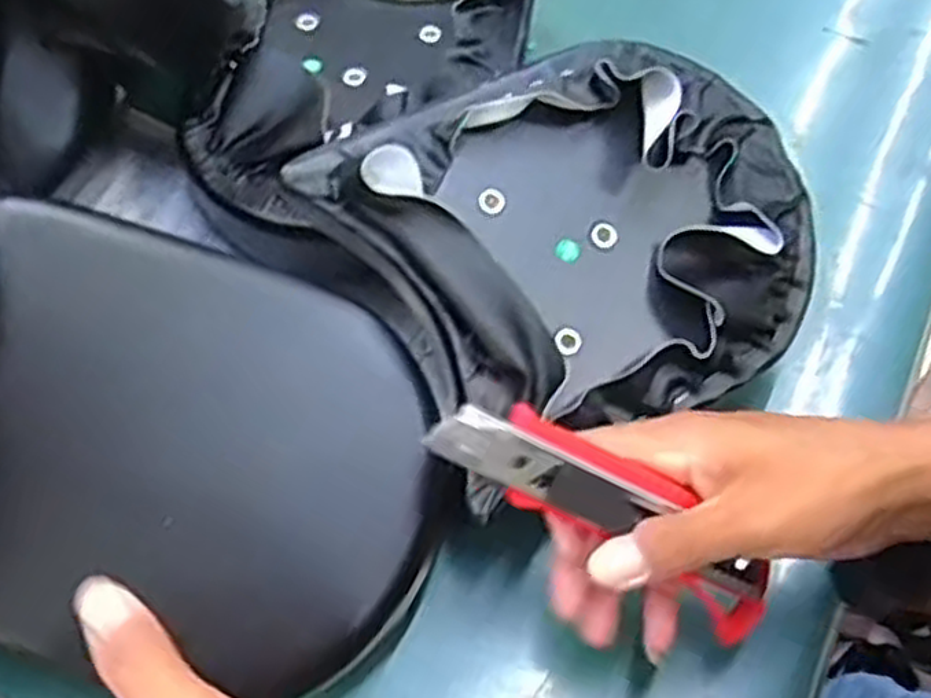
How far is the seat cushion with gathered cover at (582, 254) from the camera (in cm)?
42.7
